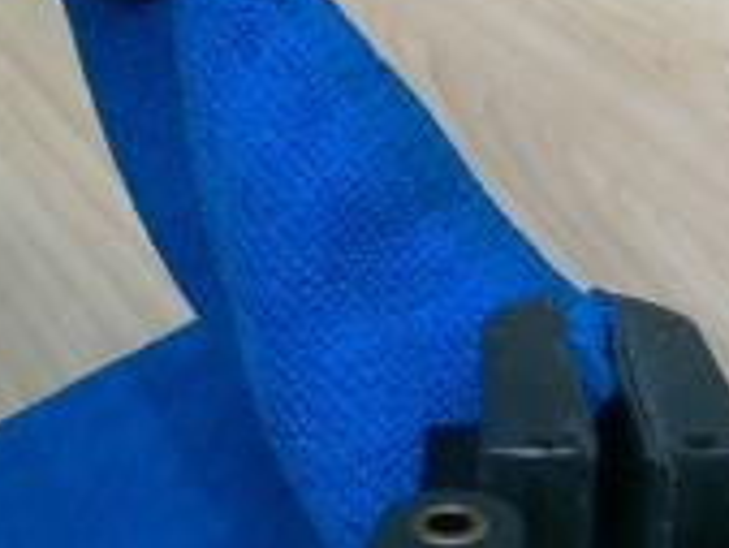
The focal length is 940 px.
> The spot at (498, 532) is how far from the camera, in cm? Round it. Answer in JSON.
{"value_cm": 6}
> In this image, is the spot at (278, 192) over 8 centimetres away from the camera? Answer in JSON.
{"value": true}
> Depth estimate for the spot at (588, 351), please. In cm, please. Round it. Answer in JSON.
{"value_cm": 9}
